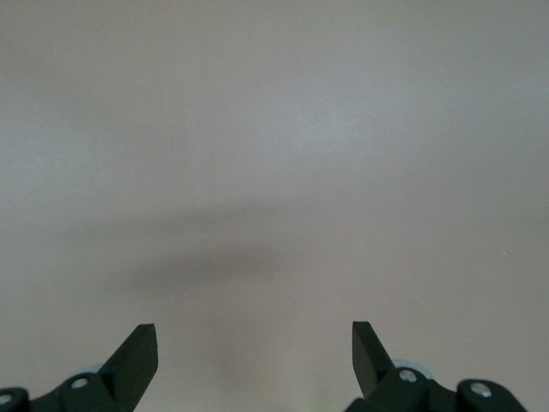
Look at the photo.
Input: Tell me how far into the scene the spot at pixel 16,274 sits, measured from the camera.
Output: 0.64 m
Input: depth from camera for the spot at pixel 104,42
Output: 0.57 m
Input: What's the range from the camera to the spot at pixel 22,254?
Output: 0.63 m
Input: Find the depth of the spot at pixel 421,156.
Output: 0.59 m
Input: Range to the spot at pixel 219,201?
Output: 0.61 m
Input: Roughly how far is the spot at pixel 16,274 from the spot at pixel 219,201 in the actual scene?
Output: 0.42 m
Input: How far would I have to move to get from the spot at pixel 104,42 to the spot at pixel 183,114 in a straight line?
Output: 0.18 m
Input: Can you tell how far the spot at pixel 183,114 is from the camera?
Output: 0.59 m
